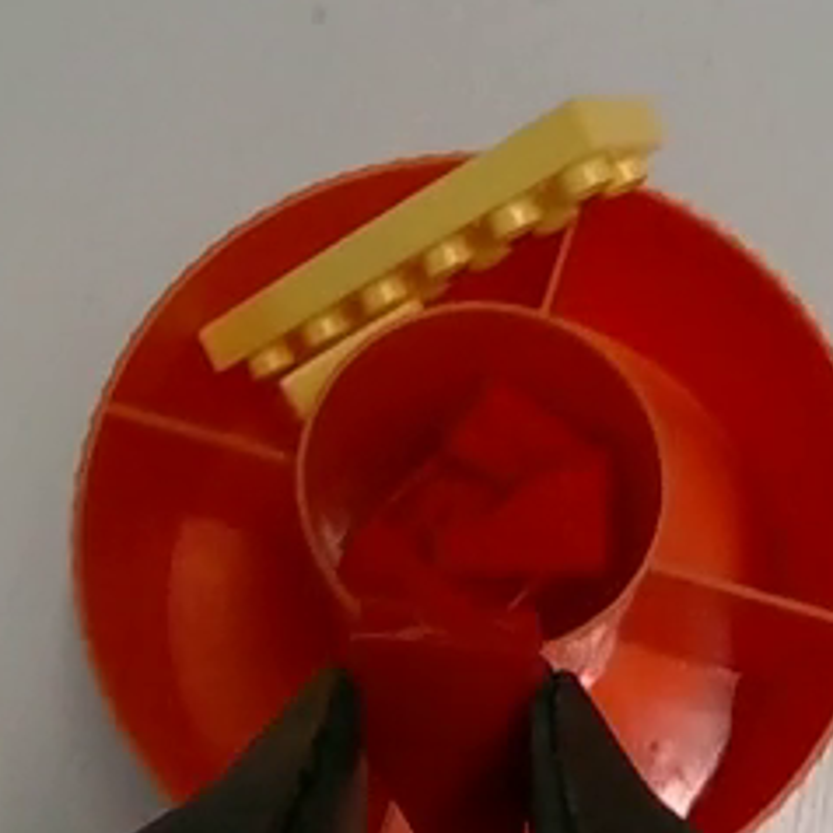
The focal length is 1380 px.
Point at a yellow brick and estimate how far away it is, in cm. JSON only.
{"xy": [533, 176], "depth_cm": 23.8}
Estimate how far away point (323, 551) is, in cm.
22.9
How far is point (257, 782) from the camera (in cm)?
10.9
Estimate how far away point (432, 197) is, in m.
0.247
